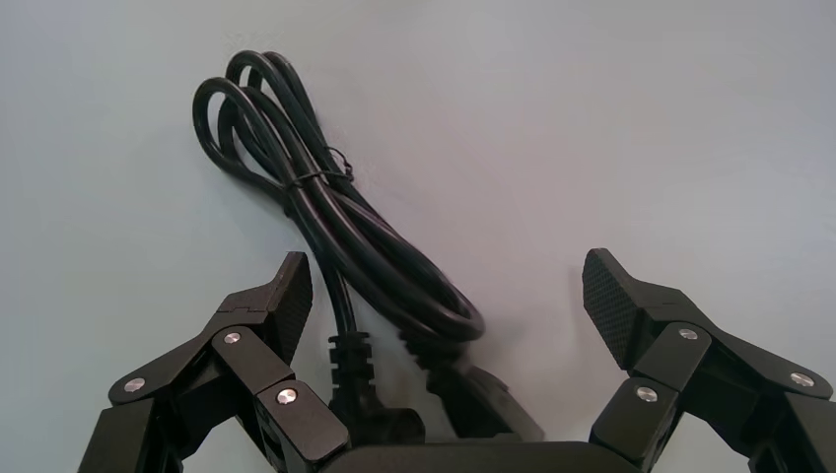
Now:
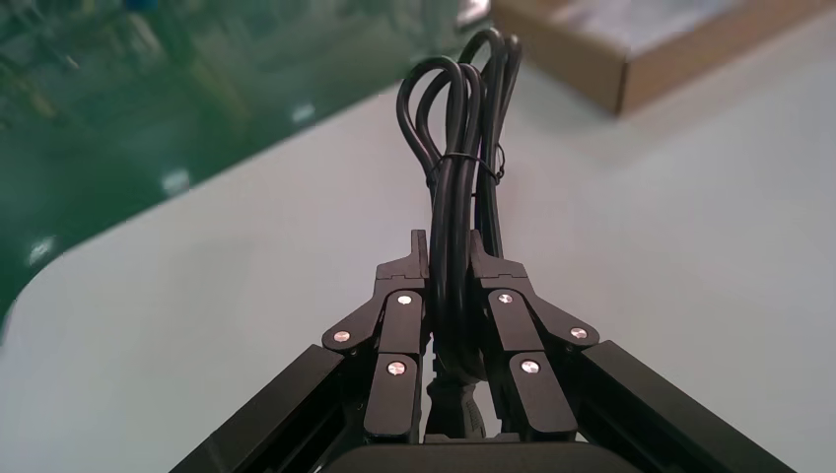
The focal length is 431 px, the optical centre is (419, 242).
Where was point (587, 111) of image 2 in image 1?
out of view
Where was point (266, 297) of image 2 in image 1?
[41, 73]
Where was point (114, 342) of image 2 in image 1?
out of view
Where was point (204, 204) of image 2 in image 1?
out of view
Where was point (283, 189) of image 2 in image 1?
out of view
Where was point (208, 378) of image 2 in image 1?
out of view
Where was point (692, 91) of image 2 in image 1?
out of view
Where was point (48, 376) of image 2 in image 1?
out of view
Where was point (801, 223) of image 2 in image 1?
out of view
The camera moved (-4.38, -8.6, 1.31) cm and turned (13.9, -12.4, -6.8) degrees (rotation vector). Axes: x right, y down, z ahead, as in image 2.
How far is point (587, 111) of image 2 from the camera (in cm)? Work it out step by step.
Match in image 1: out of view, so can't triangulate
Depth by eye ≈ 30.7 cm
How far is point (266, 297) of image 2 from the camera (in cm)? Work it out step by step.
Match in image 1: (41, 73)
Lens distortion: small
Without the rotation = (41, 73) rotated by (-13.9, 12.4, 6.8) degrees = (211, 170)
Shift in y = 170 − 297 = -127 px
Pixels from centre = 170 − 242 = -72 px
Depth = (focal length × move down − pixels from centre × move ahead) / shift = (431 × (-8.6) − (-72) × 1.31) / (-127) = (-3706.6 − (-94.32)) / (-127) = -3612.28 / (-127) = 28.4 cm
